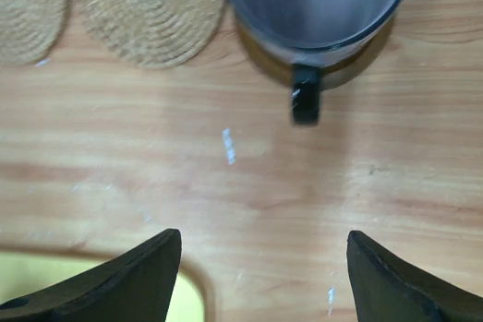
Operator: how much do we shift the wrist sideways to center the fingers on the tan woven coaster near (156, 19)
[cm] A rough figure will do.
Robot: It's 8 centimetres left.
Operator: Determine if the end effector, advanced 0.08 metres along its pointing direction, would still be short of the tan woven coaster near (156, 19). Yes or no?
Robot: Yes.
